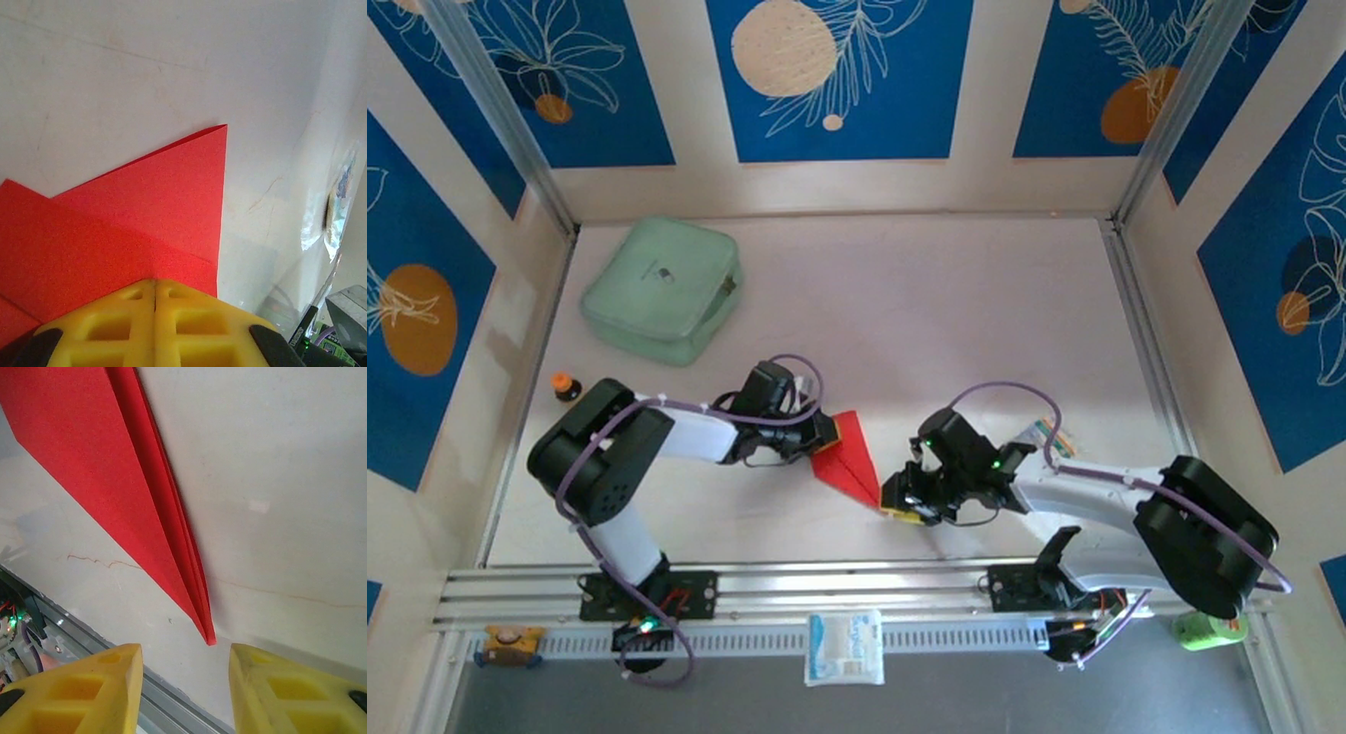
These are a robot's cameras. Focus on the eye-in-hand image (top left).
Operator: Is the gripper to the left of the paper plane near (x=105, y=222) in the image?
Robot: no
